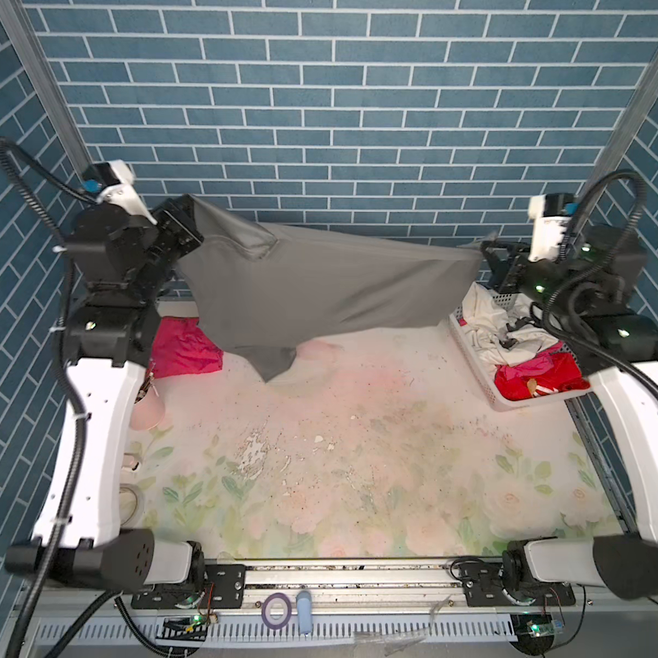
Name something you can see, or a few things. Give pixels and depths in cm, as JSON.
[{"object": "magenta garment in basket", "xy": [523, 368], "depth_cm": 101.0}]
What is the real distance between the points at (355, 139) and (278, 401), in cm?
64.4
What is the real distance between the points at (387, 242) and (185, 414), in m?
0.651
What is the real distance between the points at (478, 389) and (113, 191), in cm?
90.4
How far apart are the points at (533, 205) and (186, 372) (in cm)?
85.6
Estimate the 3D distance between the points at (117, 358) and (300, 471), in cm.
58.0
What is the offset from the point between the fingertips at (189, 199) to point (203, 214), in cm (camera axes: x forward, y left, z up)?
1.8, -1.4, -1.6
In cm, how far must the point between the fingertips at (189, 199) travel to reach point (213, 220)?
4.3
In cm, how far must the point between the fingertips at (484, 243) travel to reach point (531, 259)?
10.3
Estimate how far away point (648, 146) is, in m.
0.834
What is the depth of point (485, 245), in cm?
65.1
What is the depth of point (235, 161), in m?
0.929
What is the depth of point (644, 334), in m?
0.458
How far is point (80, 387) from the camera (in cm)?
41.6
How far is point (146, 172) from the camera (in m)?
0.957
